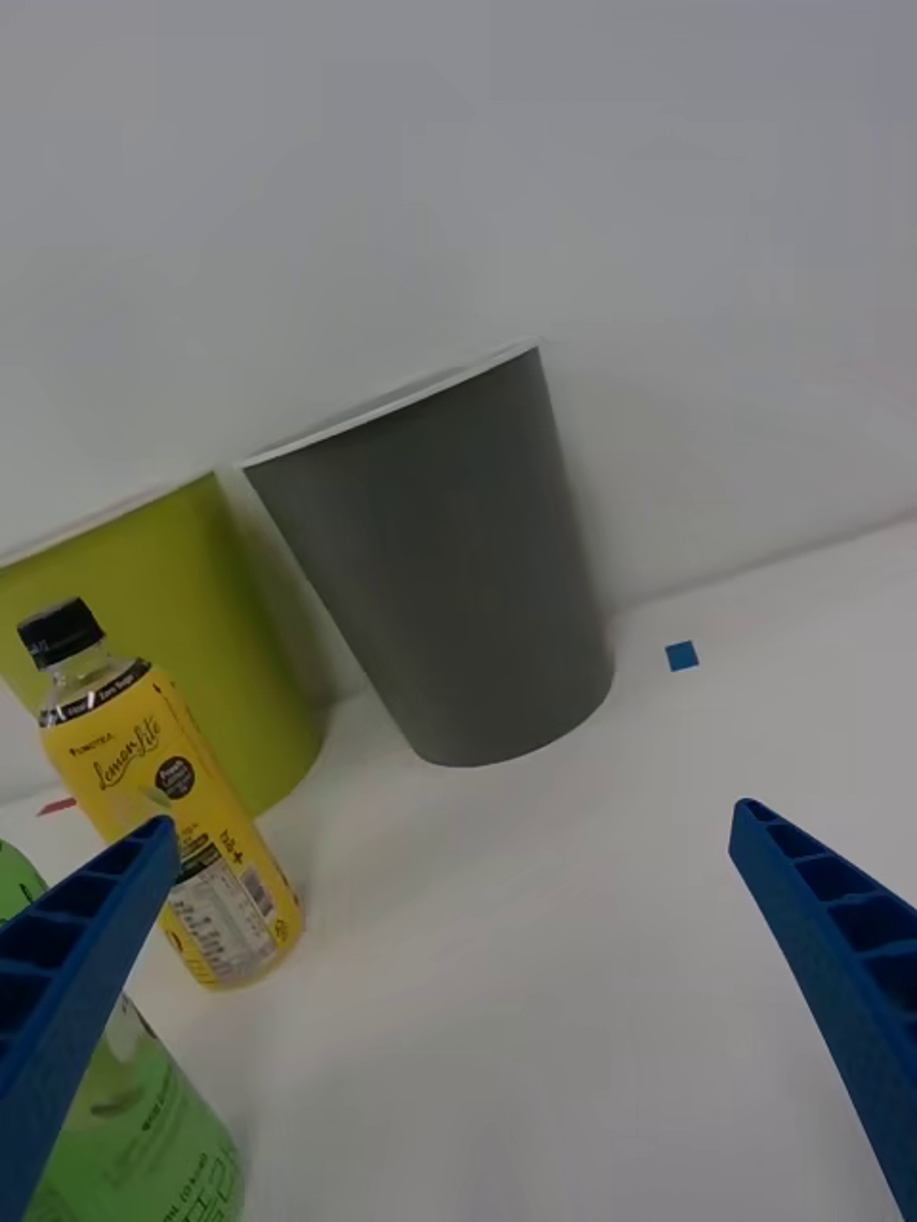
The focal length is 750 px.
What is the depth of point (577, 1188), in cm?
23.5
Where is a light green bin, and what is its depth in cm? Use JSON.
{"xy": [180, 579], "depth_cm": 47.2}
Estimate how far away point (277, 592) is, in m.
0.629
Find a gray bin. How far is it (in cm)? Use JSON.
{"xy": [453, 548], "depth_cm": 41.7}
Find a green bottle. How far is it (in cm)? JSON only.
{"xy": [132, 1131], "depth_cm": 23.7}
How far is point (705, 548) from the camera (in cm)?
60.1
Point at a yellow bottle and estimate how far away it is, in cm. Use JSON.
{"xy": [123, 745], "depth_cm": 33.0}
